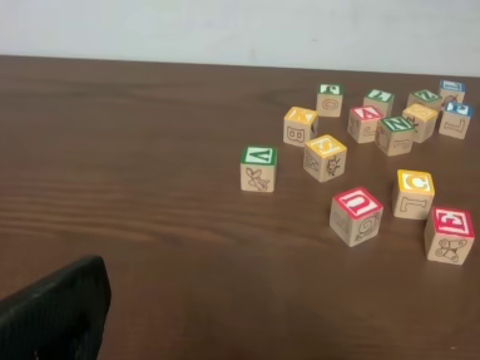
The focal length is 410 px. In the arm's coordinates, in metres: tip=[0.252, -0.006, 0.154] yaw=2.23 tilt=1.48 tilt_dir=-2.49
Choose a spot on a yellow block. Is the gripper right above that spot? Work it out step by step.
Yellow block: at (415, 182)
Going straight down, the gripper lands: below the picture
Offset right in the picture ≈ 0.108 m
Offset up in the picture ≈ 0.214 m
Picture right, in the arm's axes = (cos(yaw), sin(yaw)) = (cos(2.23), sin(2.23)) = (-0.612, 0.790)
Picture up, in the arm's axes = (-sin(yaw), cos(yaw)) = (-0.790, -0.612)
Move = offset right × picture right + offset up × picture up = 0.108 × (-0.612, 0.790) + 0.214 × (-0.790, -0.612) = (-0.235, -0.046) m
Target = tip + move = (0.252, -0.006) + (-0.235, -0.046) = (0.017, -0.052) m
Length of the move = √((-0.235)² + (-0.046)²) = 0.239 m
Lined up (within 0.02 m)? 0.239 ≥ 0.02, so no
